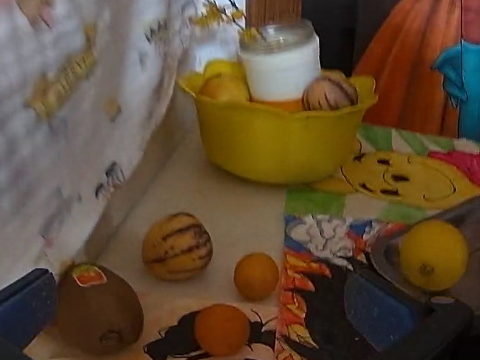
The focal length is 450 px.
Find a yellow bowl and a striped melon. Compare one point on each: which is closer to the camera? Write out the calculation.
Yellow bowl: at (263, 143), depth ≈ 42.6 cm
Striped melon: at (178, 250), depth ≈ 31.1 cm
Depths: 31.1 < 42.6
Closer: striped melon
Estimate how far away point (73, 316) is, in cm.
24.1
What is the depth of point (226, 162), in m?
0.462
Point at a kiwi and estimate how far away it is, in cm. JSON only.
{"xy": [100, 314], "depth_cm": 24.3}
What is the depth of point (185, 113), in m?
0.566
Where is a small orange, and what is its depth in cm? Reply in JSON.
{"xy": [222, 330], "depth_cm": 25.8}
